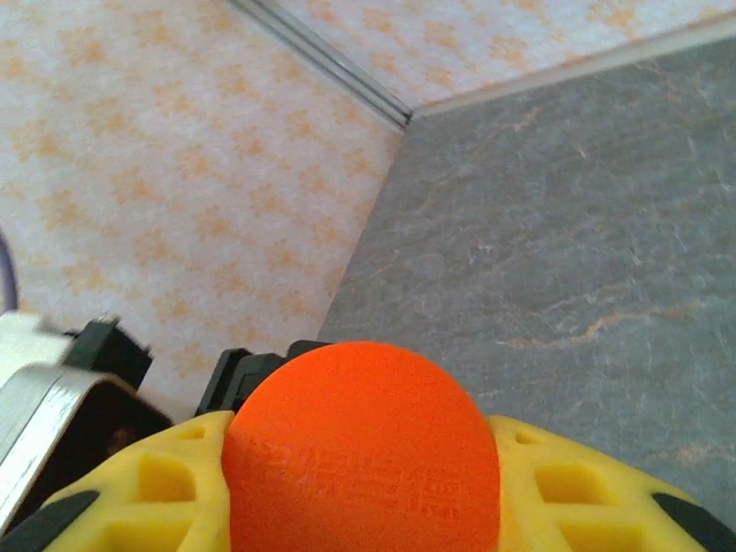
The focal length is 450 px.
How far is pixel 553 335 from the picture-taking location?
0.405 metres

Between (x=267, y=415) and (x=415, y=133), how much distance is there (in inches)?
28.74

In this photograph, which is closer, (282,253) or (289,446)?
(289,446)

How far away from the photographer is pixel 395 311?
608mm

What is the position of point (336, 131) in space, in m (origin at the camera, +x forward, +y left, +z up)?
(0.796, 0.064, 0.249)

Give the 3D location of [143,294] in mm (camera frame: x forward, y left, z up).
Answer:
(671, 345, -34)

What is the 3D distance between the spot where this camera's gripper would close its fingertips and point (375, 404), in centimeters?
2.0

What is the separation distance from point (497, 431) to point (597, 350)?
331 mm

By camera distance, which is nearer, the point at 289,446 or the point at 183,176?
the point at 289,446

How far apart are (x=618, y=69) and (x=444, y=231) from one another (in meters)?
0.260

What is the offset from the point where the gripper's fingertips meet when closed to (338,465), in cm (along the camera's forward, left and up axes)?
(-2.1, 0.6, 0.4)

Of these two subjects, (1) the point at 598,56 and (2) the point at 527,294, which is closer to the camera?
(2) the point at 527,294

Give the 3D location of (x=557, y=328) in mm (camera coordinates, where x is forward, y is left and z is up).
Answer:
(406, -167, -51)

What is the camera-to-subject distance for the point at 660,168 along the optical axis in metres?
0.387

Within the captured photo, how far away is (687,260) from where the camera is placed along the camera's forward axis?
0.341 m

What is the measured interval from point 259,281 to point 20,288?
324 millimetres

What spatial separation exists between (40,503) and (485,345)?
412 mm

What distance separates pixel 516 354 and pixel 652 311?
0.125 metres

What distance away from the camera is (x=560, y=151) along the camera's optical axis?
19.12 inches

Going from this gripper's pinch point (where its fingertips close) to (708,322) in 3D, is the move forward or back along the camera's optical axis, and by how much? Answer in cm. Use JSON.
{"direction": "forward", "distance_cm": 22.0}

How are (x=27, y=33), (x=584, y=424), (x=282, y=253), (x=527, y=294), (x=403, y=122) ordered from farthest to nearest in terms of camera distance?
(x=403, y=122) > (x=282, y=253) > (x=27, y=33) > (x=527, y=294) > (x=584, y=424)

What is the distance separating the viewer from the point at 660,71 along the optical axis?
0.426 m

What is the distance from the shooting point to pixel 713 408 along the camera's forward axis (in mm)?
293

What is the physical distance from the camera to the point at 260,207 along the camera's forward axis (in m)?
0.746

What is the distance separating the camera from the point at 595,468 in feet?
0.221

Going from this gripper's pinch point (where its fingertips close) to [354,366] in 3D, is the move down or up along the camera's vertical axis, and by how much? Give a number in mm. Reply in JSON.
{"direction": "up", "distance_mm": 18}

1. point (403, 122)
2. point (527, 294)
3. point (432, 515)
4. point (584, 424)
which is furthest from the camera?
point (403, 122)
